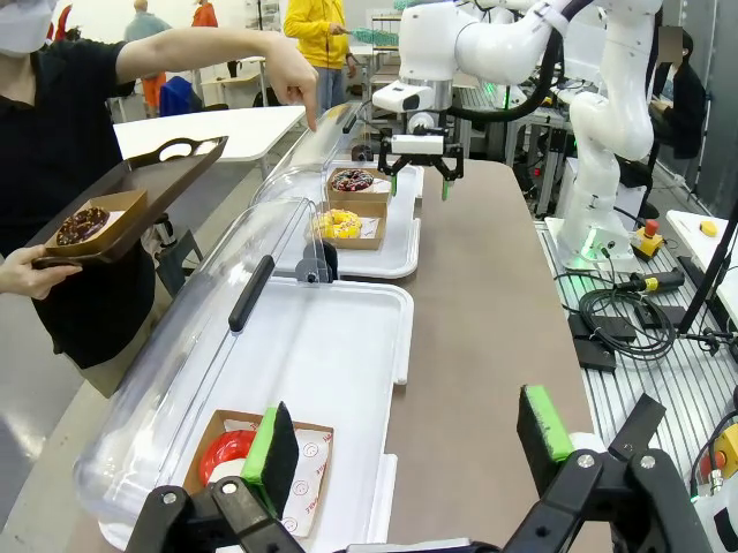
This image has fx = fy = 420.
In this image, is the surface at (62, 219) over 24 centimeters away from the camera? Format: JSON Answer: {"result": true}
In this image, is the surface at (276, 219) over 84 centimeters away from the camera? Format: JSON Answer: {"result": false}
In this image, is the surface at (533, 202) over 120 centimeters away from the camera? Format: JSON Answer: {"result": true}
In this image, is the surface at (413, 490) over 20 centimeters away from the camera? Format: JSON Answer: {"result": true}
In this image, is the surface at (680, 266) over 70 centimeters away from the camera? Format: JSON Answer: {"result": true}
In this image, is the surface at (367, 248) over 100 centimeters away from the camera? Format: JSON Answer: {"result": false}
